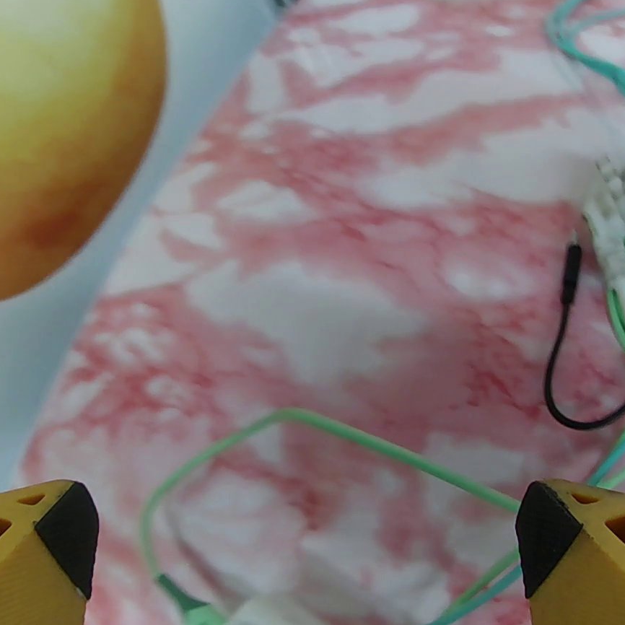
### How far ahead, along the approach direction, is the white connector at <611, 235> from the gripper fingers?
Approximately 79 millimeters.

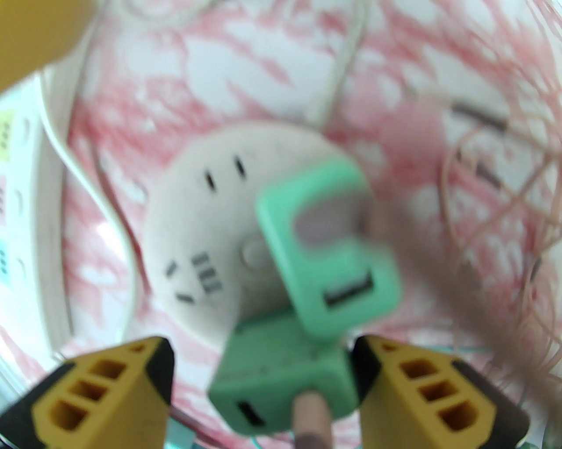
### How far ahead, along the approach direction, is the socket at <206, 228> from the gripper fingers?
Approximately 40 millimeters.

